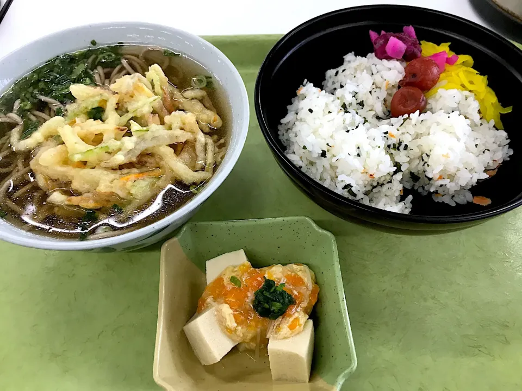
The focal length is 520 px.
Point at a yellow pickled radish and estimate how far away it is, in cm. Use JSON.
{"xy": [466, 82], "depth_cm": 33.2}
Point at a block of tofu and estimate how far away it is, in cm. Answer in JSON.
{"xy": [292, 355], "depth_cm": 25.9}
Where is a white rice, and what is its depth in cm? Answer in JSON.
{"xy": [388, 144], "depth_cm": 31.7}
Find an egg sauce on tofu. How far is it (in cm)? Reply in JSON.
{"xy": [243, 297], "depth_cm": 28.2}
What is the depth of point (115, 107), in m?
0.306
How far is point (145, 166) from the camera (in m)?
0.299
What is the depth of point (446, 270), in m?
0.306
